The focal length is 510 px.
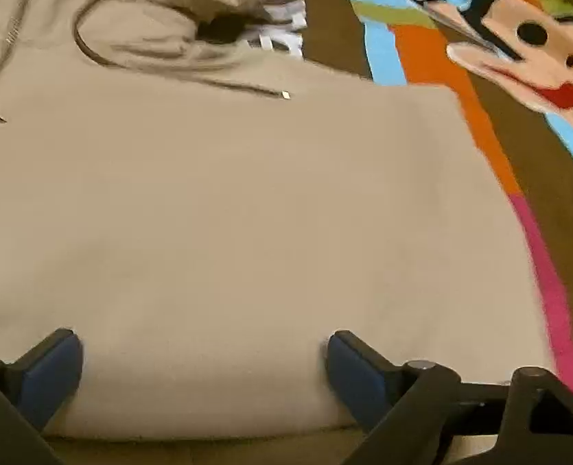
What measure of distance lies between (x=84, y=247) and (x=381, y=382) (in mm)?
123

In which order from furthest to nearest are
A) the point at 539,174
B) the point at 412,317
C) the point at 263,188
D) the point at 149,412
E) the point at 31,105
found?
the point at 539,174 → the point at 31,105 → the point at 263,188 → the point at 412,317 → the point at 149,412

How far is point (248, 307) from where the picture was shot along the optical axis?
0.169 m

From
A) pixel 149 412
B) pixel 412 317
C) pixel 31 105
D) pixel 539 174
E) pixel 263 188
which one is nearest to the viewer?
pixel 149 412

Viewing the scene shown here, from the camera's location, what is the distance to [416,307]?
0.567 ft

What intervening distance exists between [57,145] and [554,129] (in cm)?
34.1

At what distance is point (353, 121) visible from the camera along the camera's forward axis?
0.280 m

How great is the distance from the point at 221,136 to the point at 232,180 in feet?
0.121

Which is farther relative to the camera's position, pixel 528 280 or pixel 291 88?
pixel 291 88

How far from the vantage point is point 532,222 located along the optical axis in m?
0.255

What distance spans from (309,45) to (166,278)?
275 millimetres

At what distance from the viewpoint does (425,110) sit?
0.292m

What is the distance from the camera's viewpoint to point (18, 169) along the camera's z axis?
0.210 meters

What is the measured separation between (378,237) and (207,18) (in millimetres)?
245

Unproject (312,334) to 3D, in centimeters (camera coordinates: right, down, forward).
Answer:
(0.9, 3.2, 16.2)

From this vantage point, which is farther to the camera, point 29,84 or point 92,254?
point 29,84

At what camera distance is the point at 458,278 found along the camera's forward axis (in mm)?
187

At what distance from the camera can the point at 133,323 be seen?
15.6cm

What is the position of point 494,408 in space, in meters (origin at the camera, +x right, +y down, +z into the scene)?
(0.038, 0.031, 0.083)

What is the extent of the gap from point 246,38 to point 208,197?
0.216 metres

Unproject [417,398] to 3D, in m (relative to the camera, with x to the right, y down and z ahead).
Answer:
(0.023, 0.029, 0.084)

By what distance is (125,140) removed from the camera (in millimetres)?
238

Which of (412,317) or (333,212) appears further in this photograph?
(333,212)
